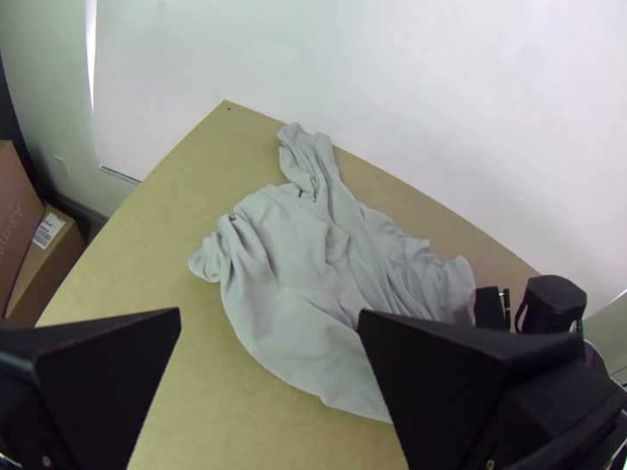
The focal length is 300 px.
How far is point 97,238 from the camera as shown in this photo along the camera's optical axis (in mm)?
307

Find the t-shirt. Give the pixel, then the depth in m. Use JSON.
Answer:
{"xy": [289, 288], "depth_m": 0.343}

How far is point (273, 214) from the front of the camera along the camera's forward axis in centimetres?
38.9

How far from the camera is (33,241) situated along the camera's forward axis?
76.9 centimetres

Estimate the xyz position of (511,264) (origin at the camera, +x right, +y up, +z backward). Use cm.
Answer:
(48.8, -6.8, -61.7)

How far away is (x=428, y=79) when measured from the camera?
0.45 metres

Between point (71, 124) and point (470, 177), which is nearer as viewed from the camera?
point (470, 177)

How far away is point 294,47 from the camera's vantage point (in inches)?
18.13

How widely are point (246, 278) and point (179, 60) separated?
0.50 metres

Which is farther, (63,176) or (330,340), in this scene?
(63,176)

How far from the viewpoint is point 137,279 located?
0.994 feet

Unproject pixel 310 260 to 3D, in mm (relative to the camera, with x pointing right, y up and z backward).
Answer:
(-4, -31, -366)

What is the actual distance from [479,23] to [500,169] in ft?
0.97

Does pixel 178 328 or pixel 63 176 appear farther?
pixel 63 176

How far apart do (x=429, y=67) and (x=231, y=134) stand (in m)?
0.38

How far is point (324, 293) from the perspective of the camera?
352 mm

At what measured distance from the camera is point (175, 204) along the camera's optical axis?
14.93 inches

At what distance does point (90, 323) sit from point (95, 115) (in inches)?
35.18
